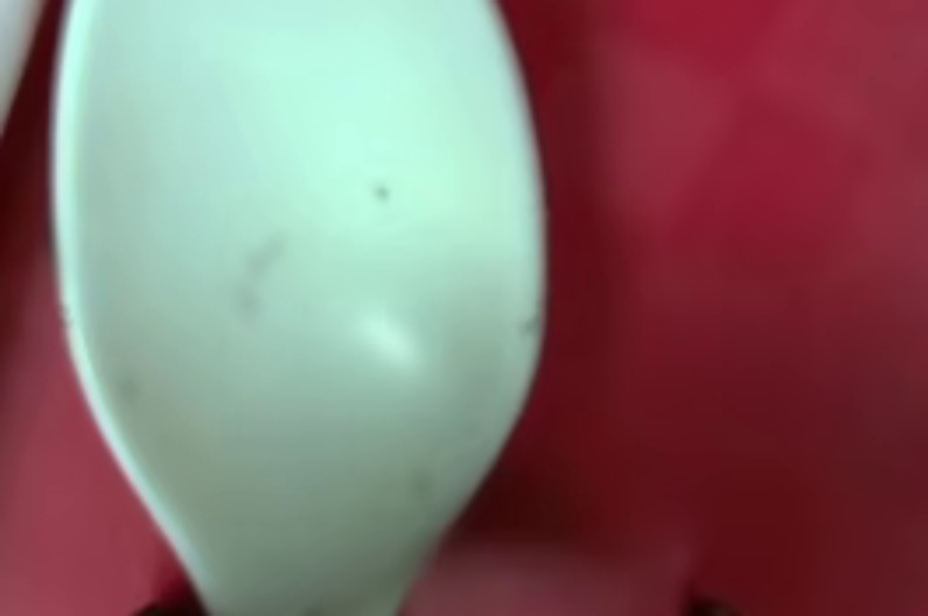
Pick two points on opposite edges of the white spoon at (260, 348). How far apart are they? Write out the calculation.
Real size ≈ 3.1 cm
Edges: (75, 348), (537, 348)
Size in the image = 537 - 75 = 462 px
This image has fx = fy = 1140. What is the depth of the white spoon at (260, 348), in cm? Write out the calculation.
Distance = focal length · real size / size in the image = 1140 · 3.1 / 462 = 7.6 cm
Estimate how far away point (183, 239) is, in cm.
7.3
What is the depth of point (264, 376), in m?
0.076
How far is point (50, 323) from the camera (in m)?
0.089
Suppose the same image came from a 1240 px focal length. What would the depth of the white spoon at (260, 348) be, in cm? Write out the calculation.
Distance = focal length · real size / size in the image = 1240 · 3.1 / 462 = 8.3 cm
